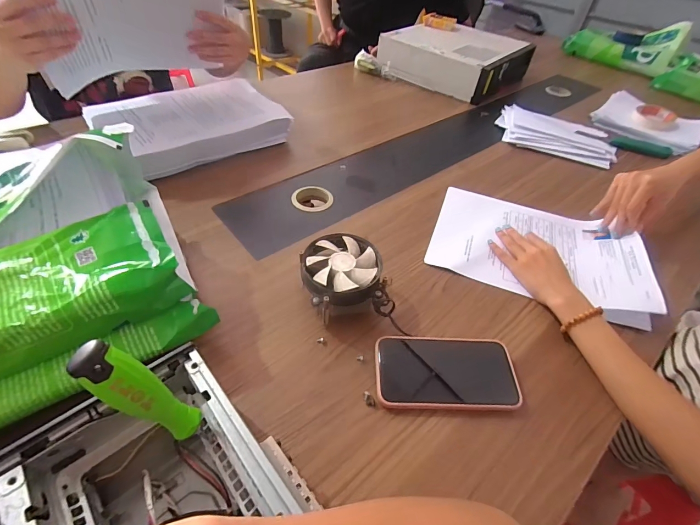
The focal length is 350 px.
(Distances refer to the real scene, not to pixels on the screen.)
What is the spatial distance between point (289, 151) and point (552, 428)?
0.638m

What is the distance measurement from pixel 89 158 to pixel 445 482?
0.509 metres

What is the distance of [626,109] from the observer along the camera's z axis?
3.110 feet

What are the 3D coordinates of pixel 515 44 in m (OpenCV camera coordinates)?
(0.537, -0.710, 1.124)

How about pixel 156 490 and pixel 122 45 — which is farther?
pixel 122 45

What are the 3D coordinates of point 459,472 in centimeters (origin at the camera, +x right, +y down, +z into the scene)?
(10.3, 19.7, 32.4)

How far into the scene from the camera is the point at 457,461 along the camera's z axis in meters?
0.329

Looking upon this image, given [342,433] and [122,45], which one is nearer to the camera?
[342,433]

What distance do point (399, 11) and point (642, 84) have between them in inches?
38.61

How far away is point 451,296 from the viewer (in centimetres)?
46.7

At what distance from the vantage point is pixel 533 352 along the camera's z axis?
416 millimetres

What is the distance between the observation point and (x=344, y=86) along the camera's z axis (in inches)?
42.98

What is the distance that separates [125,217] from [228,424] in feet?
0.742

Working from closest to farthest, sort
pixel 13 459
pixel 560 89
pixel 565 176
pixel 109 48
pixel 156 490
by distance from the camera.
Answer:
1. pixel 13 459
2. pixel 156 490
3. pixel 109 48
4. pixel 565 176
5. pixel 560 89

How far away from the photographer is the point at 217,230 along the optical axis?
1.743 ft

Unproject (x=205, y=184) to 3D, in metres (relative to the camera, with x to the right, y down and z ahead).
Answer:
(-0.252, -0.136, 0.604)

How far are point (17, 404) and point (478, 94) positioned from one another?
3.616 feet

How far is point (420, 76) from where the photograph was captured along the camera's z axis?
101.4 cm

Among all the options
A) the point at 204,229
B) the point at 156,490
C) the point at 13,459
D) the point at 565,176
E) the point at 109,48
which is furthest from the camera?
the point at 565,176

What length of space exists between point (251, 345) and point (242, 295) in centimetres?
7.6

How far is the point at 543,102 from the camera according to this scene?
3.482 ft

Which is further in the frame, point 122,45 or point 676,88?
point 676,88

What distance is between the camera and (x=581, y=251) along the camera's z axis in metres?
0.548
